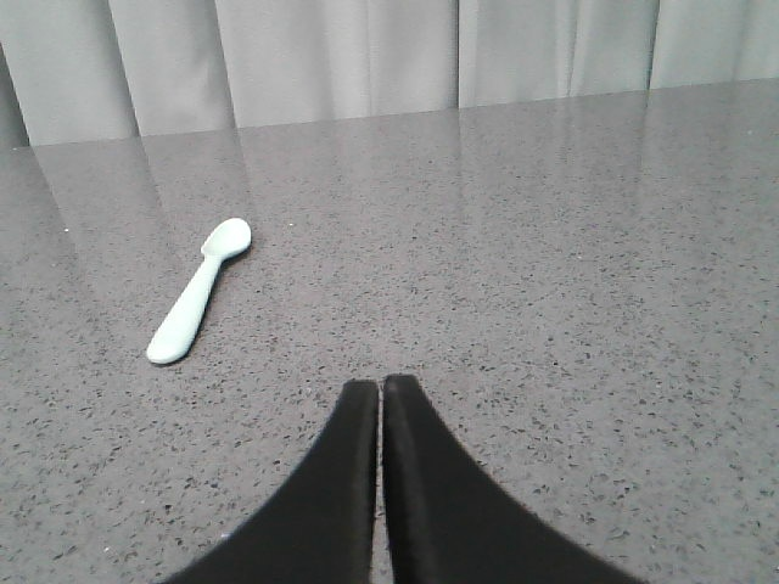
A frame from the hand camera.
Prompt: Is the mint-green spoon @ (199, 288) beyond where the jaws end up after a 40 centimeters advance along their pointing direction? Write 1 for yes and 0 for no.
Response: 0

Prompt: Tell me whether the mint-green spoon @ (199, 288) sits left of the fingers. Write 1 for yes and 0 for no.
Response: 1

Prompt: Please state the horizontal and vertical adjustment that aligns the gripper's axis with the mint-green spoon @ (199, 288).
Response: left 10.1 centimeters, then down 7.4 centimeters

